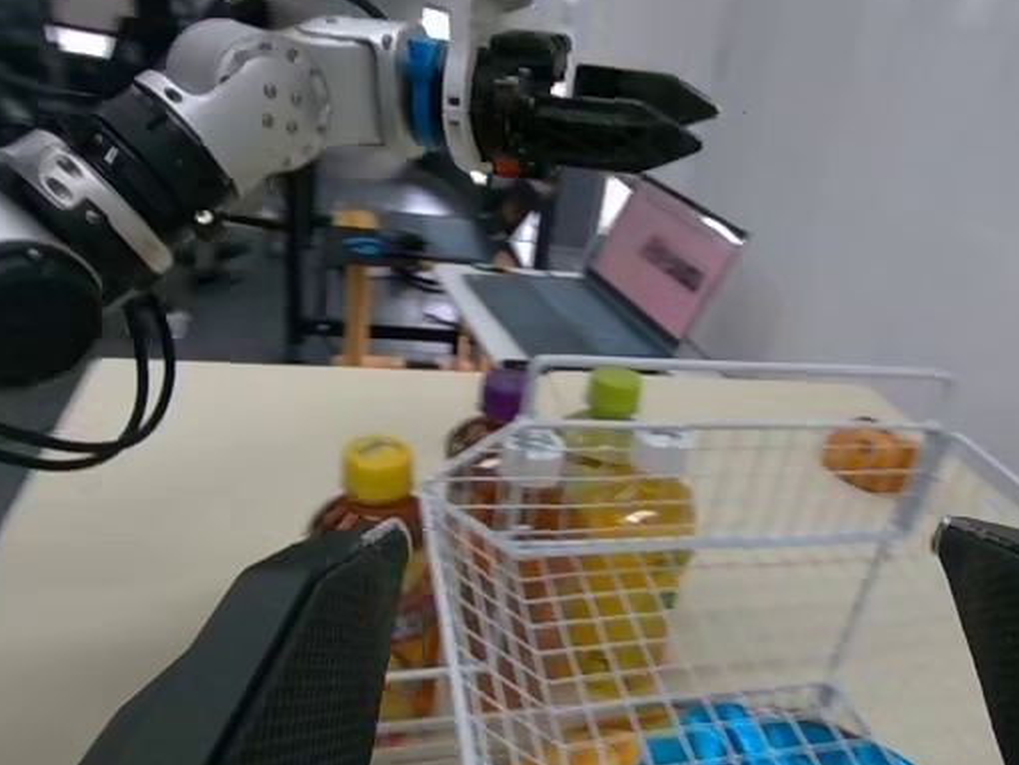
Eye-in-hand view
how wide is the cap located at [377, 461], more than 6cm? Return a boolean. false
